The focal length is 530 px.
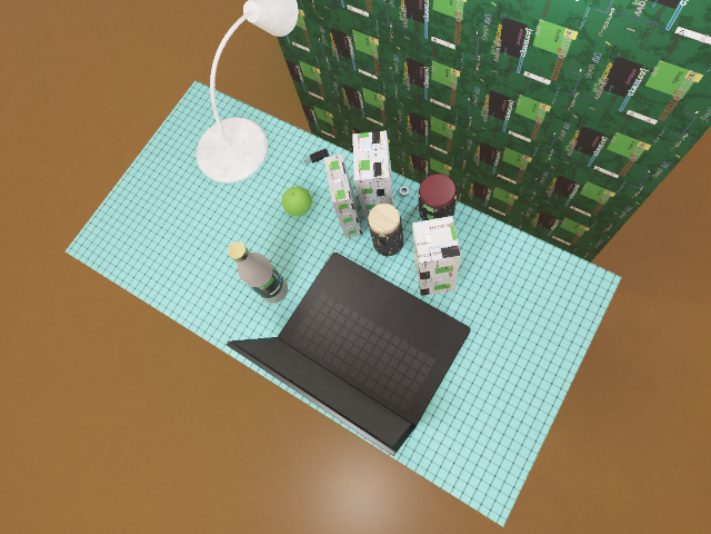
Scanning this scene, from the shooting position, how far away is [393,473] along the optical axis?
5.923 ft

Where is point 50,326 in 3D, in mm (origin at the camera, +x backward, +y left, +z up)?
(-2148, 1243, -242)

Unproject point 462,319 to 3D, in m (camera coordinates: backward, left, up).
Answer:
(-1.028, -0.209, -0.103)

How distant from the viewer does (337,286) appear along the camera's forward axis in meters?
1.070

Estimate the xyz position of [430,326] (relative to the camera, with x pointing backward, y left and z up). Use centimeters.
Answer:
(-102.0, -14.5, -11.5)

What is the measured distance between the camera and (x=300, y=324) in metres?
1.054

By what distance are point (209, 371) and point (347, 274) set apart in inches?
44.82

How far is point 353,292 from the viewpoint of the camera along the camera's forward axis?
41.81 inches

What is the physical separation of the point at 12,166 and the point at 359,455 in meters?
2.043

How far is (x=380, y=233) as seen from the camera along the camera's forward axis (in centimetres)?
97.6

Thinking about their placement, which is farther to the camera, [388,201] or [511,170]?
[511,170]

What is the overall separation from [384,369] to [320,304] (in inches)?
7.25

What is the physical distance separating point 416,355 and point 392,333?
6.2 cm

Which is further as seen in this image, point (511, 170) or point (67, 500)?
point (67, 500)

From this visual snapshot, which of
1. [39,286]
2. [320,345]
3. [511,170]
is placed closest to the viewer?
[320,345]

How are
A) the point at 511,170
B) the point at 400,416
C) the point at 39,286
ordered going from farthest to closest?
the point at 39,286, the point at 511,170, the point at 400,416

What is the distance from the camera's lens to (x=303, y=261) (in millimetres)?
1110

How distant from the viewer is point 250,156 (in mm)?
1190

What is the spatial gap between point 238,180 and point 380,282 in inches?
15.91

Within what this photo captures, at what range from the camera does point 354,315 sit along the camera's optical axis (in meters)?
1.045

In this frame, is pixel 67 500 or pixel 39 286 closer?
pixel 67 500

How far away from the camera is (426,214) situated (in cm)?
105.8

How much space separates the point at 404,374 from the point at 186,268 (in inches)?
20.51
